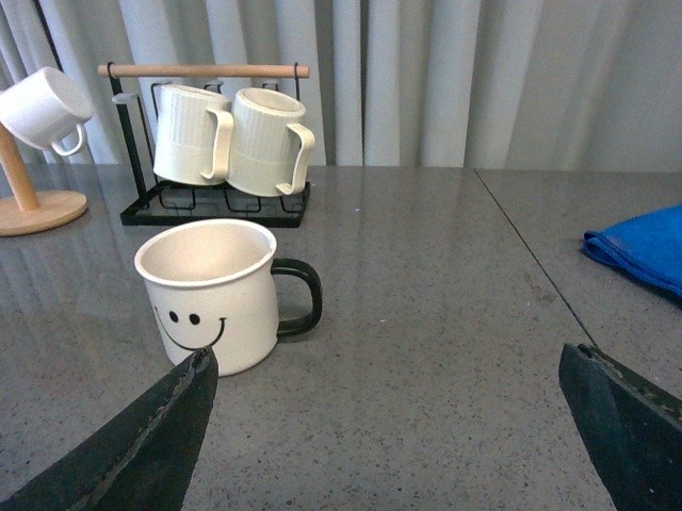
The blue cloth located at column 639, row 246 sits 43 cm from the camera.
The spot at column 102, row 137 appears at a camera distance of 72 cm.
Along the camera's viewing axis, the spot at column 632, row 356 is 33 cm out.
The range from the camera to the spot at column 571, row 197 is 62 cm.
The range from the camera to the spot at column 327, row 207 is 58 cm.
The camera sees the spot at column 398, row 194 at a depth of 62 cm.
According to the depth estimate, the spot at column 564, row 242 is 49 cm from the camera.
